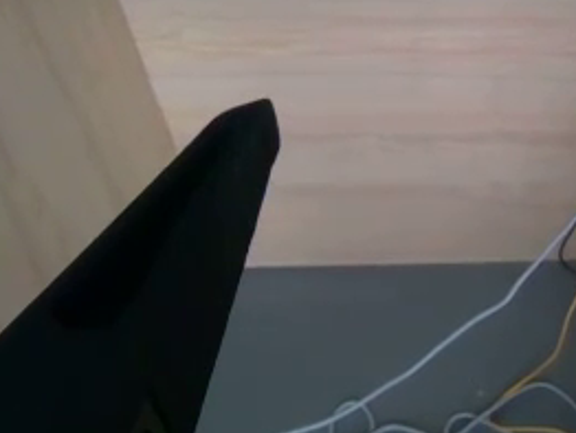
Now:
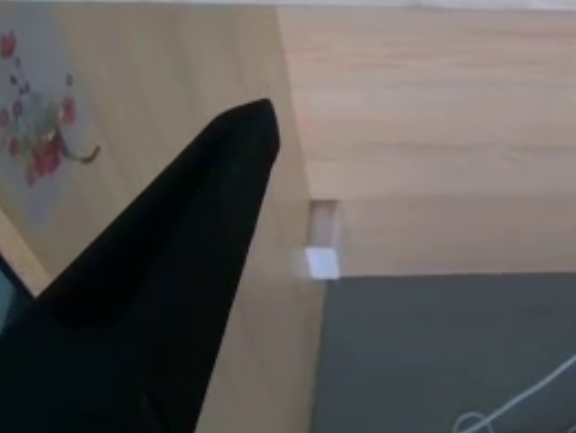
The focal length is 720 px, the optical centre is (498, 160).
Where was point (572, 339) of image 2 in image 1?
[461, 328]
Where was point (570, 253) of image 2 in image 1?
[463, 243]
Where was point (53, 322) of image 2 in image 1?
on the gripper
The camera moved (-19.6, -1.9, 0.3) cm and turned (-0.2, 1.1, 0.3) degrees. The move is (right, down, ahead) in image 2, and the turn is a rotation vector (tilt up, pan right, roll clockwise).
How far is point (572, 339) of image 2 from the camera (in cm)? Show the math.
Match in image 1: (461, 328)
Lens distortion: small
Without the rotation = (461, 328) rotated by (0.2, -1.1, -0.3) degrees = (448, 326)
Shift in x = 448 - 572 = -124 px
Pixels from centre = 448 - 498 = -50 px
Depth = (focal length · move right - pixels from centre · move ahead) / shift = (720 · (-19.6) - (-50) · 0.3) / (-124) = (-14112 - (-15)) / (-124) = -14097 / (-124) = 113.7 cm
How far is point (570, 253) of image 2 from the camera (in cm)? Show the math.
Match in image 1: (463, 243)
Lens distortion: small
Without the rotation = (463, 243) rotated by (0.2, -1.1, -0.3) degrees = (450, 241)
Shift in x = 450 - 570 = -120 px
Pixels from centre = 450 - 498 = -48 px
Depth = (focal length · move right - pixels from centre · move ahead) / shift = (720 · (-19.6) - (-48) · 0.3) / (-120) = (-14112 - (-14.4)) / (-120) = -14097.6 / (-120) = 117.5 cm
